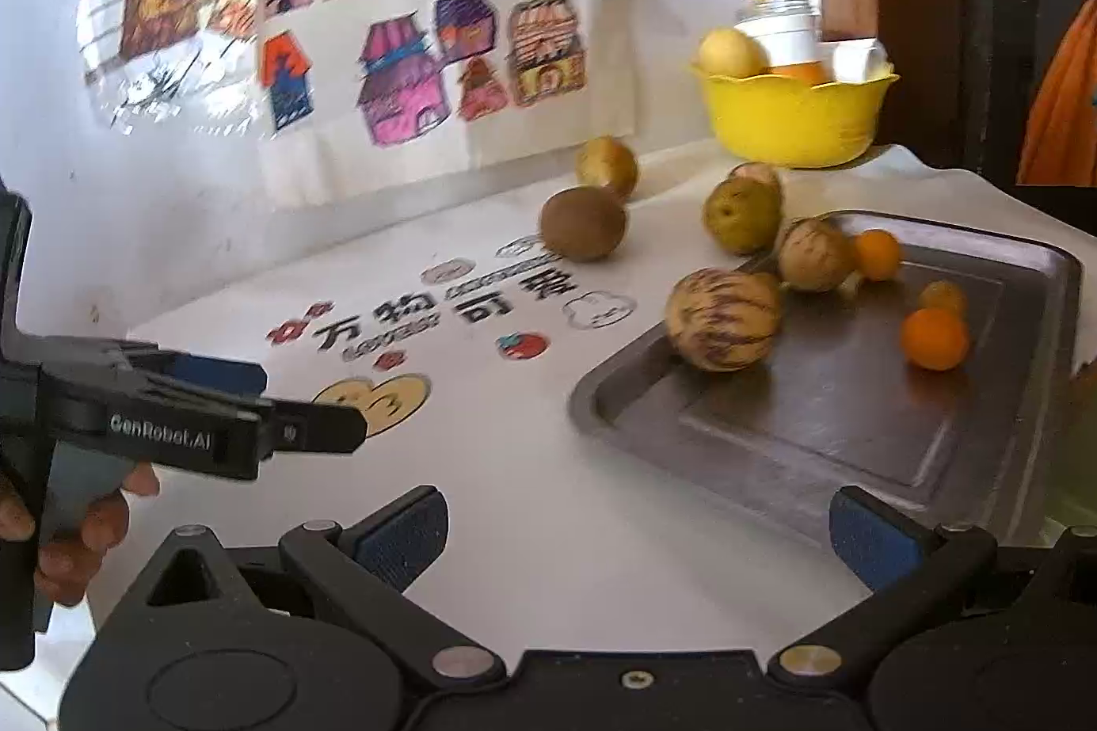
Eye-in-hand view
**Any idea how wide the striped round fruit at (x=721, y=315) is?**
0.054 m

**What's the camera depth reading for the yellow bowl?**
0.489 m

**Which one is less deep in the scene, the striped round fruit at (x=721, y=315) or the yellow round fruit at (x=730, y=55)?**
the striped round fruit

